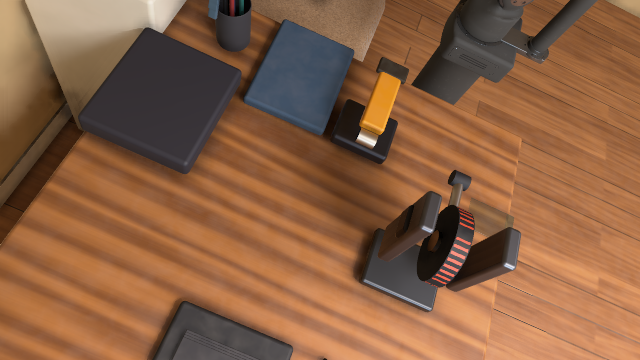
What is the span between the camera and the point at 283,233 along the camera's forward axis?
3.505 ft

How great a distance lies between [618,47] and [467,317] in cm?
263.7

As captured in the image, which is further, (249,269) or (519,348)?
(519,348)

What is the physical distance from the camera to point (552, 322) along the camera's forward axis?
2012 millimetres

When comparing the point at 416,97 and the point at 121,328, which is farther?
the point at 416,97

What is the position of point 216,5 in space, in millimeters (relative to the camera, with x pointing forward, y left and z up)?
(1068, 238, 401)

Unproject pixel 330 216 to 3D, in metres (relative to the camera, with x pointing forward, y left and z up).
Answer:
(1.115, -0.025, -0.087)

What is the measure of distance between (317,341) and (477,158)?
0.676 metres

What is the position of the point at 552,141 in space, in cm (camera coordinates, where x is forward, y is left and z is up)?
(244.7, -122.2, 20.2)

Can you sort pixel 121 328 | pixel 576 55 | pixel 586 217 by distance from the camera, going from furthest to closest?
pixel 576 55 → pixel 586 217 → pixel 121 328

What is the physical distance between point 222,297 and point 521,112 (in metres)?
2.060

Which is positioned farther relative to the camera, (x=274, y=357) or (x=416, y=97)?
(x=416, y=97)

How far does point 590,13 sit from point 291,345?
304.6 centimetres

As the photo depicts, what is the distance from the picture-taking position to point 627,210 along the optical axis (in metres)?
2.382

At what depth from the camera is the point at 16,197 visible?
167.4cm

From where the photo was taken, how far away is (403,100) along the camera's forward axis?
1.317 metres

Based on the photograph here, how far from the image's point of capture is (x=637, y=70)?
2.870 meters

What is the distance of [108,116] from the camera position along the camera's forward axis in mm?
1013

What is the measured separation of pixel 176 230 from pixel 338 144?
17.31 inches

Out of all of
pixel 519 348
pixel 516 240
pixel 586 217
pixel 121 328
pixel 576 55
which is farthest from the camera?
pixel 576 55

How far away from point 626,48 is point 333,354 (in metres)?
2.973

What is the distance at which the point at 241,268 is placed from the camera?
1.012m

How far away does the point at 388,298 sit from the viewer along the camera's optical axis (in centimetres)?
106.8
